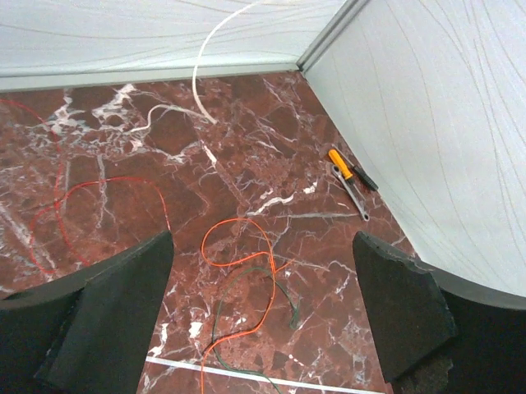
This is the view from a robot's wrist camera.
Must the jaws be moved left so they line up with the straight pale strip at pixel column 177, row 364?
yes

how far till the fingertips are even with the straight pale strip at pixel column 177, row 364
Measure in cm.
It's 0.6 cm.

